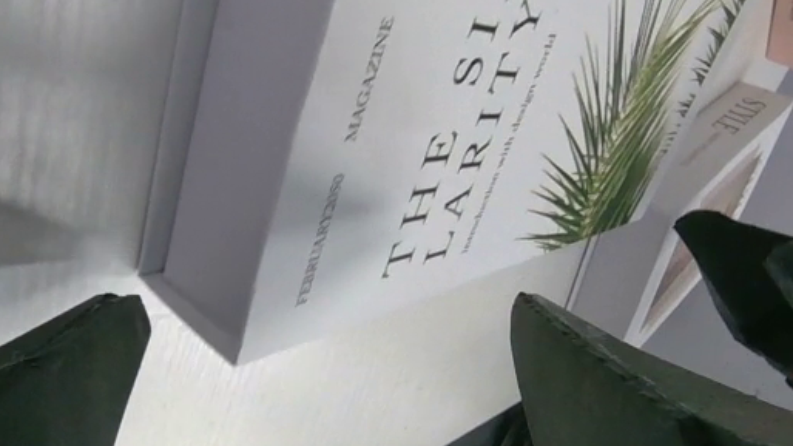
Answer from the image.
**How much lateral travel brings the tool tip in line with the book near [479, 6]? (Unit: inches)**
Best guess: 1.4 inches to the right.

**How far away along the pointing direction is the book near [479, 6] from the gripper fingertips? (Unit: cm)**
Roughly 5.4 centimetres.

